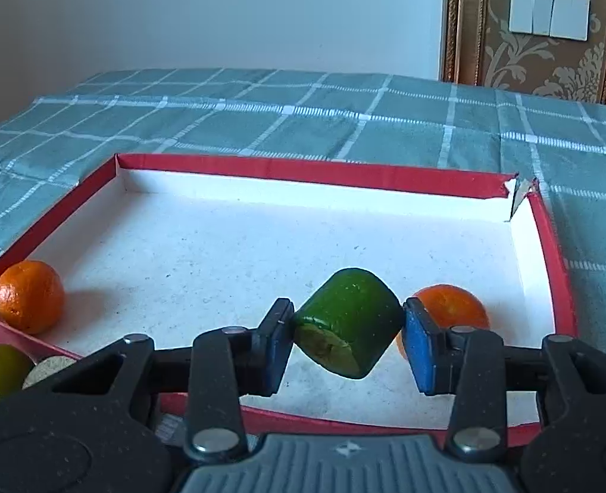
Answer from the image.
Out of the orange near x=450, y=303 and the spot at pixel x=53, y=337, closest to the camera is the orange near x=450, y=303.
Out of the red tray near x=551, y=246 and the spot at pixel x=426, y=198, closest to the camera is the red tray near x=551, y=246.
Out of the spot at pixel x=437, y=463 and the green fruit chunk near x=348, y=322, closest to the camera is the spot at pixel x=437, y=463.
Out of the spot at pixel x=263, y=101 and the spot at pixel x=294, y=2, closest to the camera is the spot at pixel x=263, y=101.
